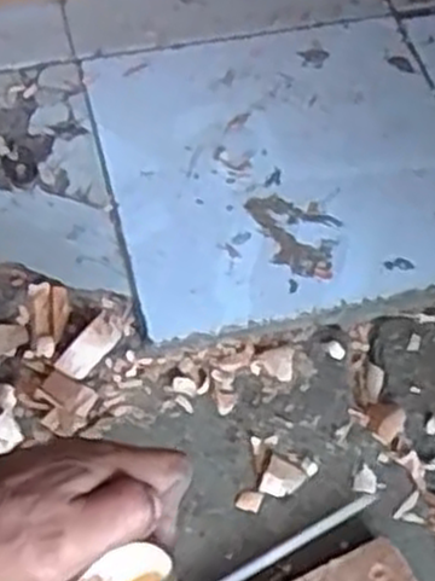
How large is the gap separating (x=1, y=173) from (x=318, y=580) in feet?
1.284

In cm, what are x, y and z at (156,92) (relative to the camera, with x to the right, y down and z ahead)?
(-5.1, -16.7, 77.4)

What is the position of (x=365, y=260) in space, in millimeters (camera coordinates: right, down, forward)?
(112, -23, 691)

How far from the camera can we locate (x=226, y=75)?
790 millimetres

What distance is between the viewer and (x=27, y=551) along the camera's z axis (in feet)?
1.242

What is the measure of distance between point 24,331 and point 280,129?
0.269 metres

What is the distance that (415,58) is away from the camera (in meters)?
0.810

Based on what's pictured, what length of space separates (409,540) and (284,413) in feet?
0.381

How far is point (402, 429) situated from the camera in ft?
2.074

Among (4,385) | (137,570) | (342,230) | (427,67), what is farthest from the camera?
(427,67)

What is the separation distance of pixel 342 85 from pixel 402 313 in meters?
0.222

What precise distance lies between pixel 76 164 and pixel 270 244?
16.9cm

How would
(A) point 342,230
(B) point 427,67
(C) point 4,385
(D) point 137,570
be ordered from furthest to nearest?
(B) point 427,67 > (A) point 342,230 > (C) point 4,385 > (D) point 137,570

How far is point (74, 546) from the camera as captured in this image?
15.02 inches

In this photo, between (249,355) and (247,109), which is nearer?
(249,355)

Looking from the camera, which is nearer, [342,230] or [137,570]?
[137,570]

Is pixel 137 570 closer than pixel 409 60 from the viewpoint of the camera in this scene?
Yes

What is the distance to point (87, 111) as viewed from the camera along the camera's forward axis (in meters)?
0.759

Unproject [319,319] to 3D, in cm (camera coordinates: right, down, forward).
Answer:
(7.5, 2.1, 67.1)

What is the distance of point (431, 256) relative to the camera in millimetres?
695

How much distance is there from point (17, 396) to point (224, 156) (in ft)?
0.832

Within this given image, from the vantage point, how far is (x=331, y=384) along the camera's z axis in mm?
651

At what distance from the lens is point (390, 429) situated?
632 millimetres
